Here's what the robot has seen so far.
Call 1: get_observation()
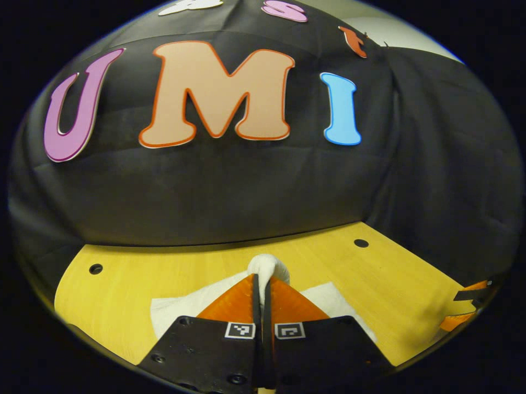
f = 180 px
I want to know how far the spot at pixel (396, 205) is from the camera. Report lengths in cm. Approximately 65.3 centimeters.
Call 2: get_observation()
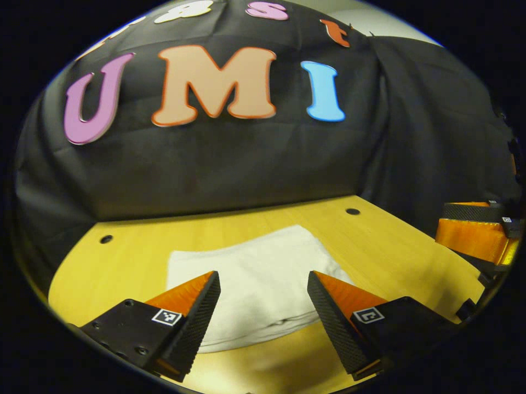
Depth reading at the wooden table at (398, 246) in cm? Approximately 33.8 centimeters.
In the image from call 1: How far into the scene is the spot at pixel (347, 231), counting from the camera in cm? Approximately 55.5 centimeters.
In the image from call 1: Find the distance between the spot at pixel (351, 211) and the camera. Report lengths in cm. Approximately 55.4 centimeters.
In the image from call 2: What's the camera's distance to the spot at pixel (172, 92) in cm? Approximately 31.1 centimeters.
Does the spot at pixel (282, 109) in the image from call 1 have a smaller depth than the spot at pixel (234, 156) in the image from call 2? Yes.
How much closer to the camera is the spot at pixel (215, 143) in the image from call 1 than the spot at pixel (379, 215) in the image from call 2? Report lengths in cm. 17.7 centimeters.
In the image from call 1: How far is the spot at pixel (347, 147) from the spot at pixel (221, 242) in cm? Approximately 47.6 centimeters.
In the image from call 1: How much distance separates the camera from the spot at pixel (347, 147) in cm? Approximately 44.4 centimeters.
